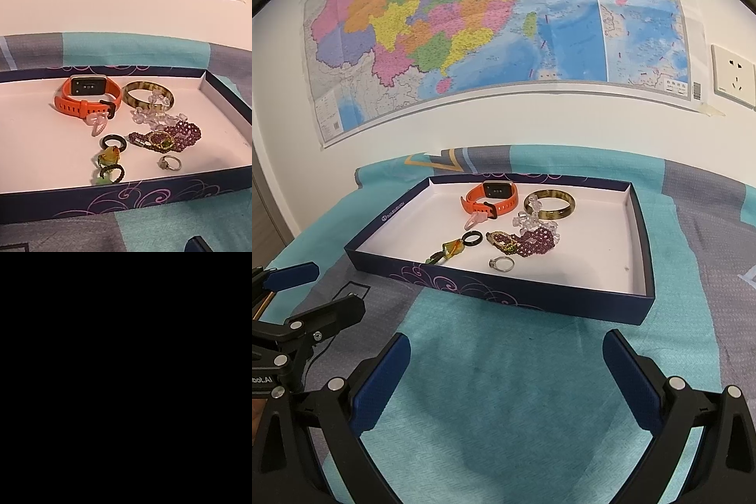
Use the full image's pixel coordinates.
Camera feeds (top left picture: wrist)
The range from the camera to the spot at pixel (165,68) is 13.7 inches.
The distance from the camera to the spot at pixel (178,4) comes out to 16.2 inches.
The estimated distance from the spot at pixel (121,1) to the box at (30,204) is 13.3 inches.
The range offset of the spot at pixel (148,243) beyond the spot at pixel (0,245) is 0.9 inches.
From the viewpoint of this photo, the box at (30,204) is 6.1 inches away.
